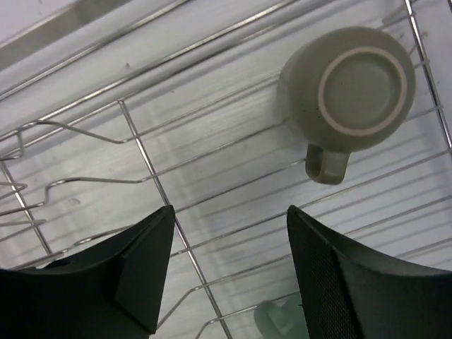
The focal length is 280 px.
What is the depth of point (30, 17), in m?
0.21
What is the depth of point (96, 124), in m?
0.22
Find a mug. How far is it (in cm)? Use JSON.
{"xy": [347, 85], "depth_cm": 12.8}
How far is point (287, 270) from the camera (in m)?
0.23
